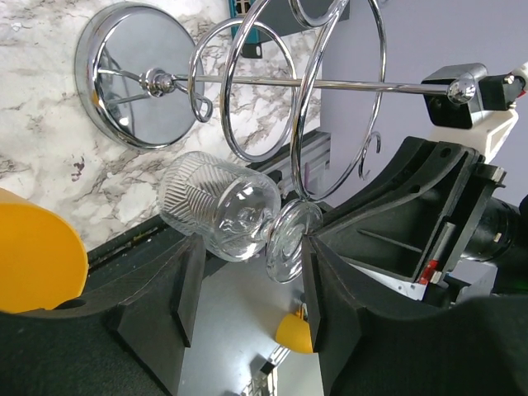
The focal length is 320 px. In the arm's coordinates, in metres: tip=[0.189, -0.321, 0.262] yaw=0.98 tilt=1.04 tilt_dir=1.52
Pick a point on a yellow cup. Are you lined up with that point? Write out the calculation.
Yellow cup: pixel (43, 252)
Where the gripper would land if it went straight down: (23, 159)
Gap right in the image ≈ -0.052 m (measured parallel to the ground, though from here the point appears right of the landing spot)
Gap up in the image ≈ -0.012 m
Image right, in the arm's axes = (cos(yaw), sin(yaw)) = (cos(0.98), sin(0.98)) = (0.557, 0.830)
Image up, in the arm's axes = (-sin(yaw), cos(yaw)) = (-0.830, 0.557)
Move = gap right · image right + gap up · image up = -0.052 · (0.557, 0.830) + (-0.012) · (-0.830, 0.557) = (-0.019, -0.050) m
Target = tip + move = (0.189, -0.321) + (-0.019, -0.050) = (0.170, -0.371) m
Length of the move = √((-0.019)² + (-0.050)²) = 0.053 m
Lined up (within 0.02 m)? 0.053 ≥ 0.02, so no
